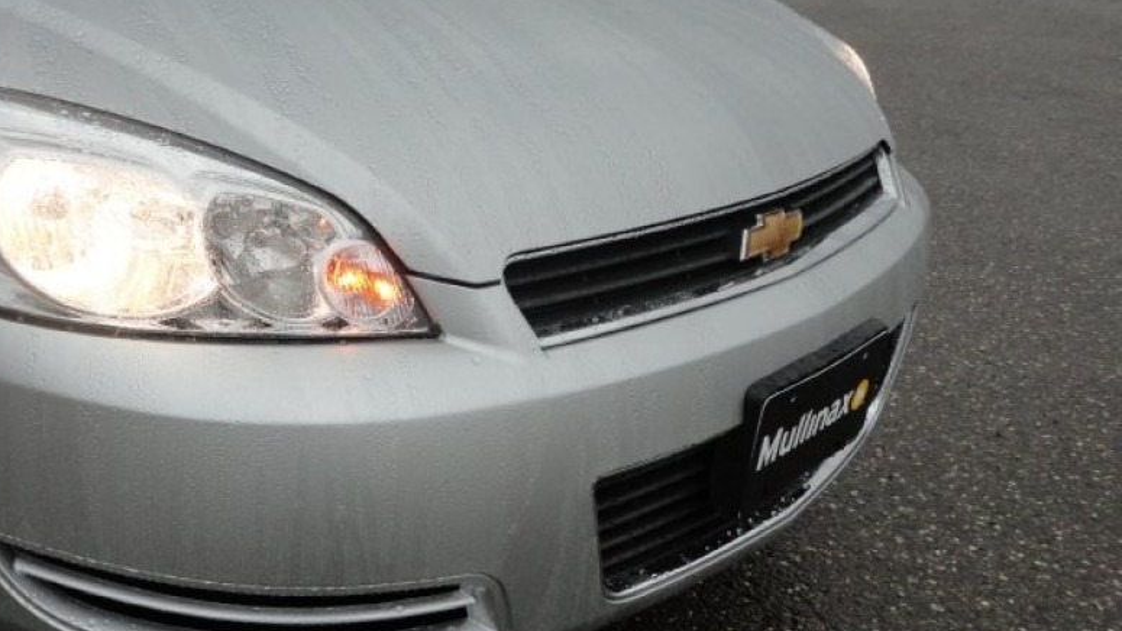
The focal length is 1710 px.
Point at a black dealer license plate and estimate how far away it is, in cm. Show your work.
Location: (810, 411)
Edges: (740, 501), (885, 330)
Size in the image = √((885 - 740)² + (501 - 330)²) = 224 px
True size ≈ 23.3 cm
Distance from the camera = focal length · true size / size in the image = 1710 · 23.3 / 224 = 177.9 cm
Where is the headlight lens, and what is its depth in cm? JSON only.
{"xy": [100, 220], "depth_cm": 153.6}
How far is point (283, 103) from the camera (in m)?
1.579
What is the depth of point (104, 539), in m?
1.535
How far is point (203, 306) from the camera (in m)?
1.528
